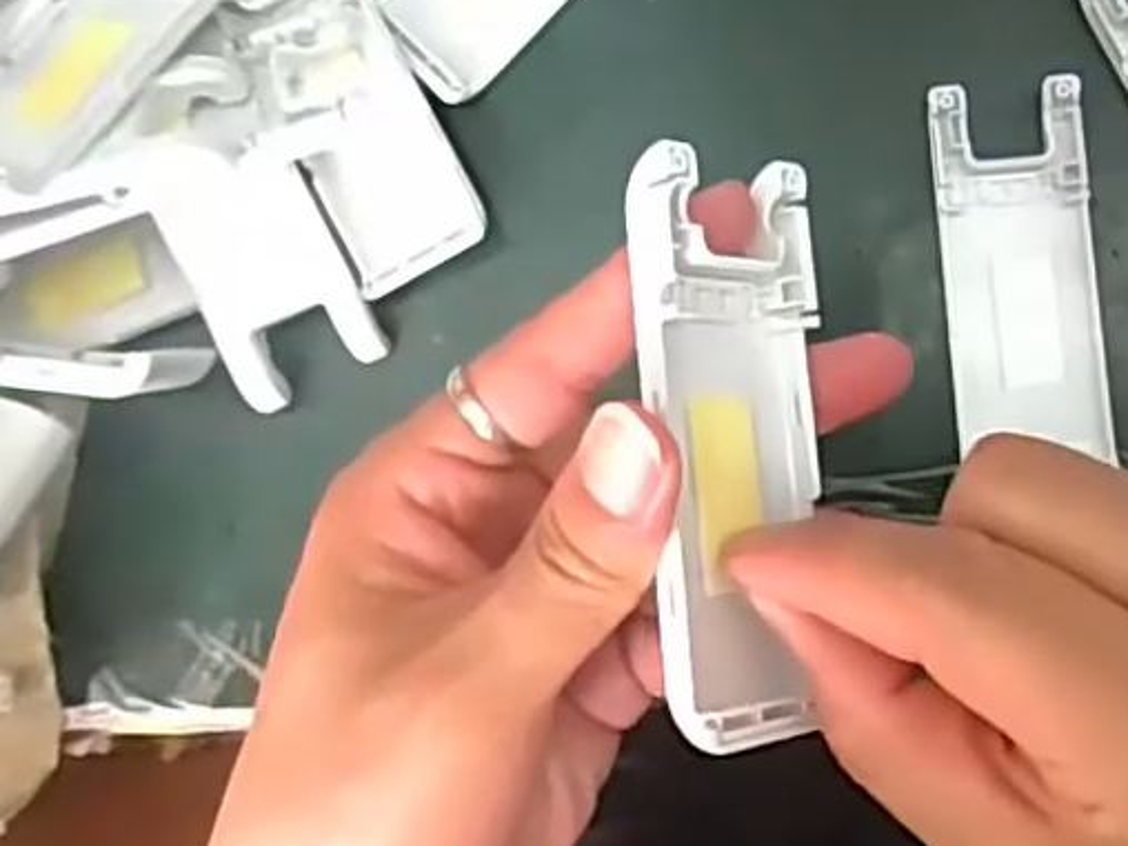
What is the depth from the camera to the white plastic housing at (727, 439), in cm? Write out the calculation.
Opposite edges: (691, 145), (743, 753)
Real size parallel to the image plane ≈ 11.1 cm
Size in the image = √((743 - 691)² + (753 - 145)²) = 610 px
Focal length ≈ 1300 px
Depth = focal length × real size / size in the image = 1300 × 11.1 / 610 = 23.7 cm
